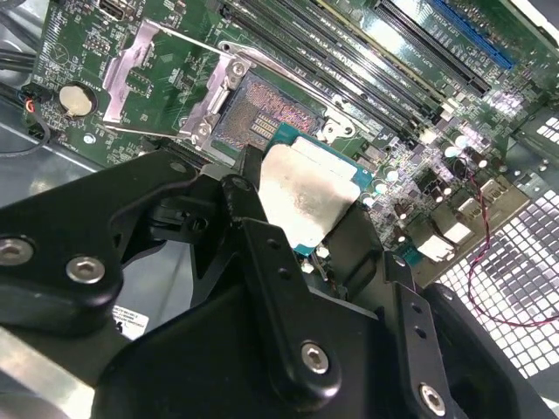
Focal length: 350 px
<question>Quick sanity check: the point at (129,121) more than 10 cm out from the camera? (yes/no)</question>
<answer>yes</answer>
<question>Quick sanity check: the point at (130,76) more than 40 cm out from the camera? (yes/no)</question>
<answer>no</answer>
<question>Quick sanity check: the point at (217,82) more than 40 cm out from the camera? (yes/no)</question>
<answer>no</answer>
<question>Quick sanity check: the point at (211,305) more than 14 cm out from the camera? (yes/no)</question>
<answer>no</answer>
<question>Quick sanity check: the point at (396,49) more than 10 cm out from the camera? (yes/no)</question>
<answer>yes</answer>
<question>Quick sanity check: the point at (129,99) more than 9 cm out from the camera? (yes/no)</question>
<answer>yes</answer>
